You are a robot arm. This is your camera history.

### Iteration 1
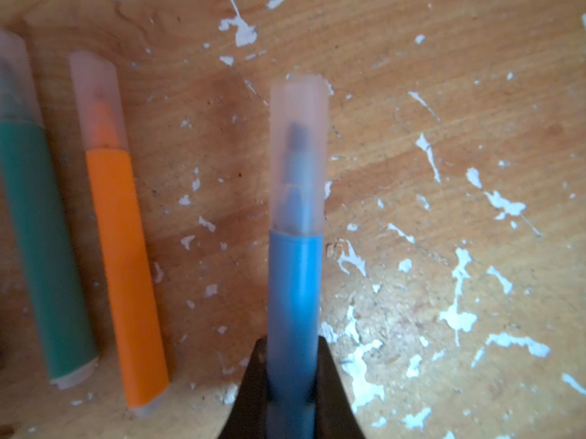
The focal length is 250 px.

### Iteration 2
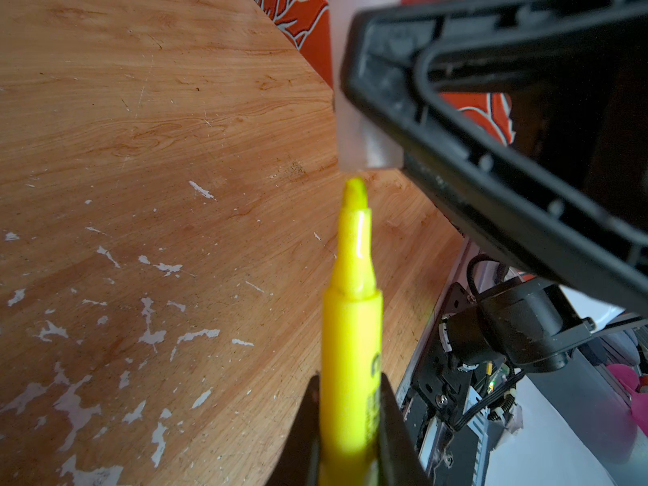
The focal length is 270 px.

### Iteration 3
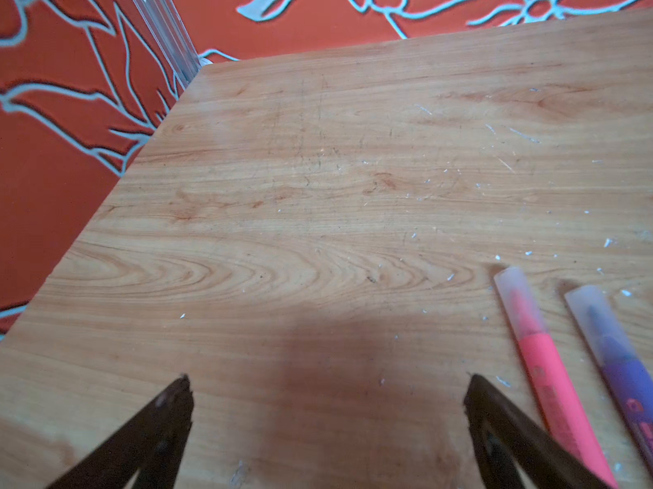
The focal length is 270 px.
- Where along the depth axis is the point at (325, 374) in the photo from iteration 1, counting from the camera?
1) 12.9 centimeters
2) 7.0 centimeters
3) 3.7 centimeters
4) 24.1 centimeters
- 2)
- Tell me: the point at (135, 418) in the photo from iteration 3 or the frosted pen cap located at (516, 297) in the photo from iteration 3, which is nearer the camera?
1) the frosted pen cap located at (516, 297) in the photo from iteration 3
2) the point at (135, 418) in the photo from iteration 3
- 2)
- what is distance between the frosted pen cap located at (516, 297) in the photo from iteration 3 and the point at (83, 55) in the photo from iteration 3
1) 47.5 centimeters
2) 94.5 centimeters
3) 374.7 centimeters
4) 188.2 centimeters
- 1)
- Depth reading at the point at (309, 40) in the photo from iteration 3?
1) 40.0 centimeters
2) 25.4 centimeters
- 1)
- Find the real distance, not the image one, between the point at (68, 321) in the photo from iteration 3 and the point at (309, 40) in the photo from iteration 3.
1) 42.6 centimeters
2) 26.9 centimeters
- 1)
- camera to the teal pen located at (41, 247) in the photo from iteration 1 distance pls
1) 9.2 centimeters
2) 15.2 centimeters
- 1)
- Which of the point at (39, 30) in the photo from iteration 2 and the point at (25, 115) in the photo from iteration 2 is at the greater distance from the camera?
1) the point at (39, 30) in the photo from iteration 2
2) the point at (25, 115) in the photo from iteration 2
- 1)
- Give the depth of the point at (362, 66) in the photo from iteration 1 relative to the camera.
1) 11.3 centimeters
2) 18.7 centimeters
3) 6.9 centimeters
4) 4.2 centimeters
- 1)
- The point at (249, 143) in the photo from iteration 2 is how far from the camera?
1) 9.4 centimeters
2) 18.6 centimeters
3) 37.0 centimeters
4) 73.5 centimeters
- 3)
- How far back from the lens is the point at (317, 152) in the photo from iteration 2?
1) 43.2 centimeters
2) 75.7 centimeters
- 1)
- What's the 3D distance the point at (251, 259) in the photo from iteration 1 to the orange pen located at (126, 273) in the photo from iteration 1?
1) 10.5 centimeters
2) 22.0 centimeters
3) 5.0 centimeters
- 3)
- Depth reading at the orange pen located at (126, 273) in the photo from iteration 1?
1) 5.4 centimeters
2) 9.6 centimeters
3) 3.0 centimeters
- 2)
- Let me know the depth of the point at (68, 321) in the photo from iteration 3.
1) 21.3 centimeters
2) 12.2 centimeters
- 1)
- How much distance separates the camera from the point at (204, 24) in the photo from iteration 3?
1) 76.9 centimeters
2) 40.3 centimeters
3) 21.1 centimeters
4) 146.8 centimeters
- 2)
